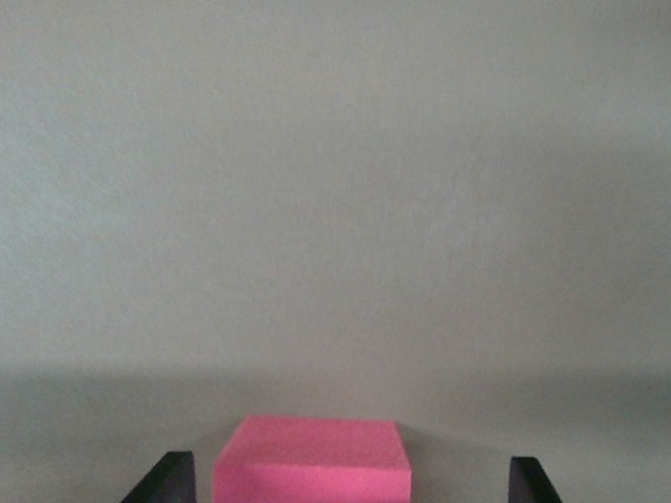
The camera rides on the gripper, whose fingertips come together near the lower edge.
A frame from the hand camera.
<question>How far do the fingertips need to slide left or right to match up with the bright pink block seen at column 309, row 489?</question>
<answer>Left by 0.012m</answer>
